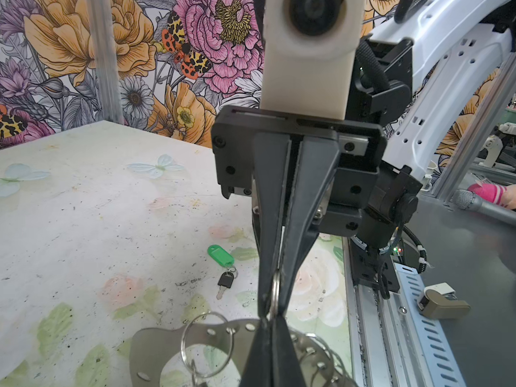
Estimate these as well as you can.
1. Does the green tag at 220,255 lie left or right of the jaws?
Left.
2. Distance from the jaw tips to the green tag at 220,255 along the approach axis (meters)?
About 0.229 meters.
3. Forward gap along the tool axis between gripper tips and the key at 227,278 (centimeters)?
About 18.9 centimeters.
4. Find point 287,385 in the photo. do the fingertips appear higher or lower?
Higher.
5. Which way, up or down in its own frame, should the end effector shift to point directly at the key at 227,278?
Down.
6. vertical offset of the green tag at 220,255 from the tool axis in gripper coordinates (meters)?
Down: 0.156 meters.
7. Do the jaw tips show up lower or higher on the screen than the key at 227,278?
Lower.
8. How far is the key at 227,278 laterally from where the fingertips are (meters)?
Left: 0.065 meters.
